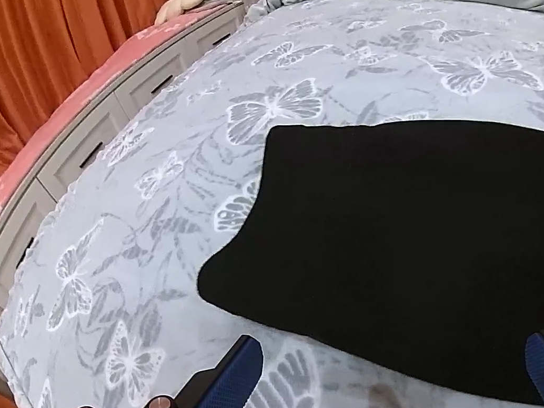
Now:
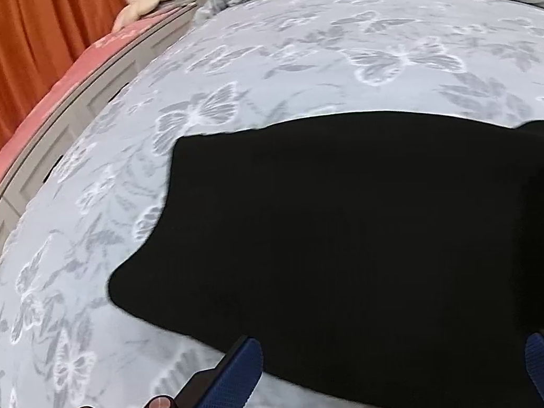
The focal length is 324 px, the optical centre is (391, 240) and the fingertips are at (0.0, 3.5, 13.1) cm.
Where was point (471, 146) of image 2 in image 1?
out of view
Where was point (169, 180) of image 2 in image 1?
[262, 169]
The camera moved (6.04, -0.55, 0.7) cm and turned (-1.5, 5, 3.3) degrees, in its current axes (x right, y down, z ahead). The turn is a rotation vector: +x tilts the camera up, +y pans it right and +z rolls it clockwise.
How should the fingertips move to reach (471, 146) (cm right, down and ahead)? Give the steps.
Match in image 1: out of view, so can't triangulate
Depth ≈ 20.6 cm
Right of the camera ≈ 5.4 cm
Down from the camera ≈ -6.3 cm
Offset = (right, down, depth) − fingertips = (5.4, -6.3, 20.6) − (0.0, 3.5, 13.1) = (5.4, -9.8, 7.5) cm
Is that point where the fingertips would close? no
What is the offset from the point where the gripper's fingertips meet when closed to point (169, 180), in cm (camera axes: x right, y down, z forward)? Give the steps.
Match in image 1: (262, 169)
Lens distortion: too large to triangulate
Depth ≈ 22.0 cm
Right of the camera ≈ -18.4 cm
Down from the camera ≈ -5.0 cm
Offset = (right, down, depth) − fingertips = (-18.4, -5.0, 22.0) − (0.0, 3.5, 13.1) = (-18.4, -8.5, 8.9) cm
Is that point where the fingertips would close? no
